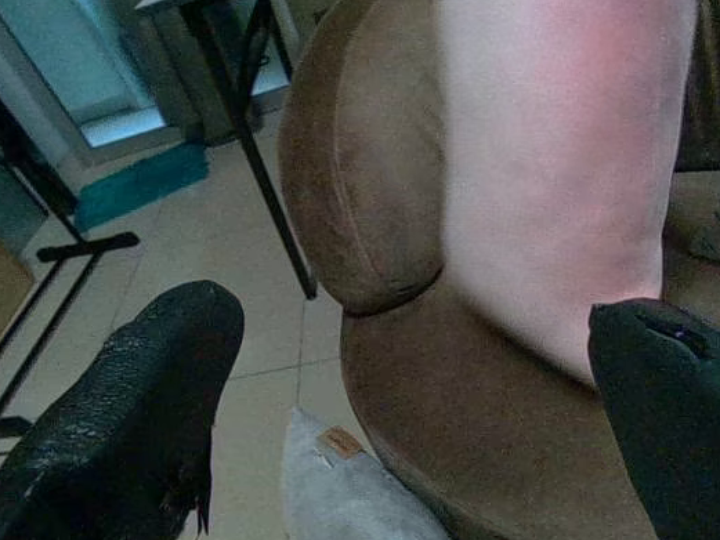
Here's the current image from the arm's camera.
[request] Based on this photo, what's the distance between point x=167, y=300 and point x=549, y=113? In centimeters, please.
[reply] Best guess: 36.5 cm.
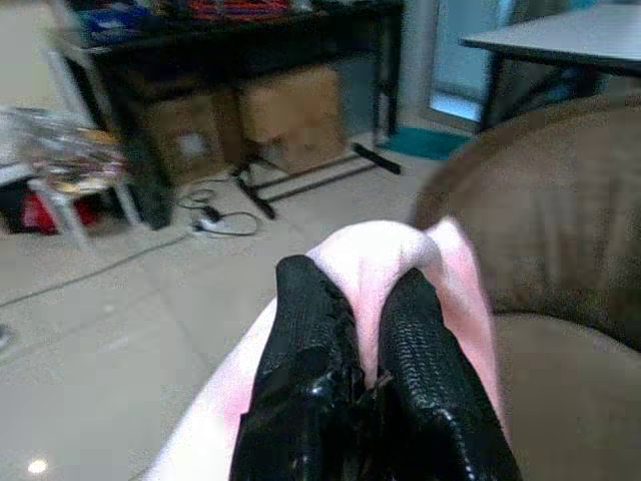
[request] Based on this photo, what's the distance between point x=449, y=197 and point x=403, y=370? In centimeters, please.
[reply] Best guess: 58.1 cm.
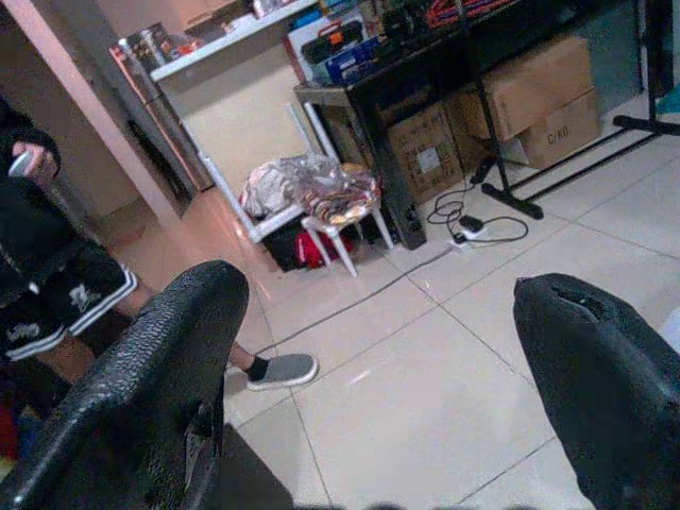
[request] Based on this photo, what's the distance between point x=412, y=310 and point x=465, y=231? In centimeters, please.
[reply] Best guess: 36.0 cm.
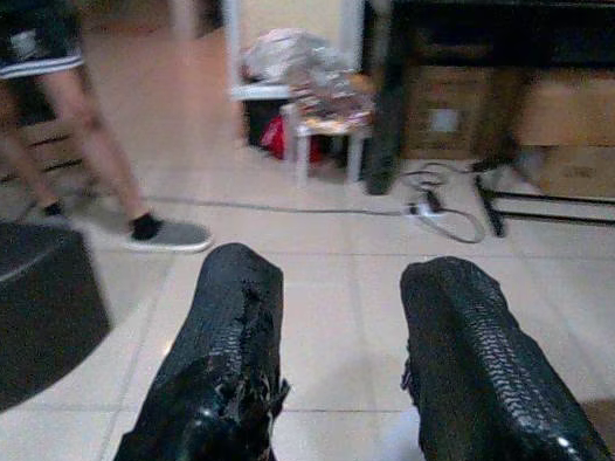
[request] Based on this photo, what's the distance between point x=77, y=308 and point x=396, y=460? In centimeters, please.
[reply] Best guess: 77.8 cm.
